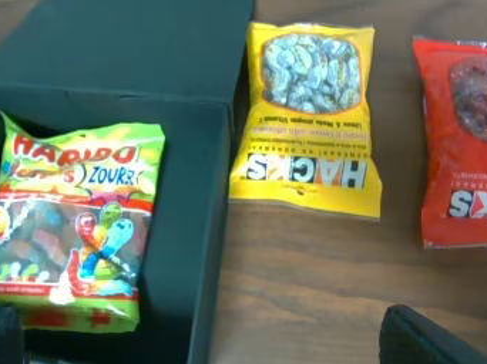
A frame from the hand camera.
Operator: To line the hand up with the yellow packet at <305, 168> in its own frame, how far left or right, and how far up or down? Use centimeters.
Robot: right 8.2, down 7.1
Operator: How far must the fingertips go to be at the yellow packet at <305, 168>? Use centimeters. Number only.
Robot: 27.2
